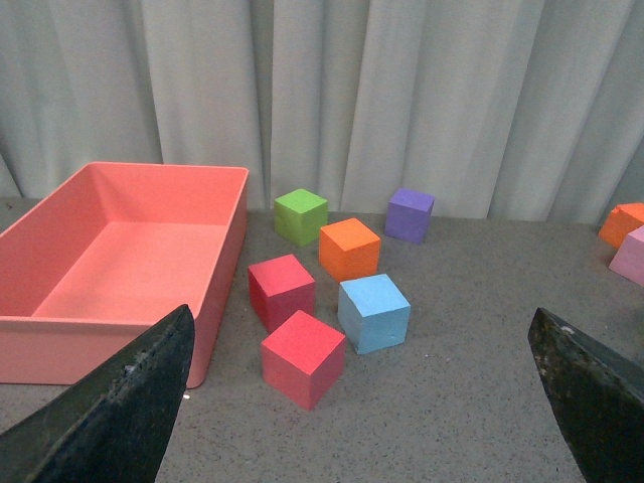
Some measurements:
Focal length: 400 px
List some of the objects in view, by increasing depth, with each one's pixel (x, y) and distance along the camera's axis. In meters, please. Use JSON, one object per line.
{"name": "pink cube", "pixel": [303, 358], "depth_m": 0.369}
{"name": "light blue cube", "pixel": [373, 314], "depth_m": 0.421}
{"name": "pink cube", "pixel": [281, 287], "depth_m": 0.449}
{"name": "orange cube", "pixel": [348, 250], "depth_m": 0.519}
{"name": "pink cube", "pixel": [628, 262], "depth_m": 0.589}
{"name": "green cube", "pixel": [299, 214], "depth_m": 0.594}
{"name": "pink plastic bin", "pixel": [116, 248], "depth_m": 0.597}
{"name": "purple cube", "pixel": [409, 212], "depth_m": 0.625}
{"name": "orange cube", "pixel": [623, 219], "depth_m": 0.649}

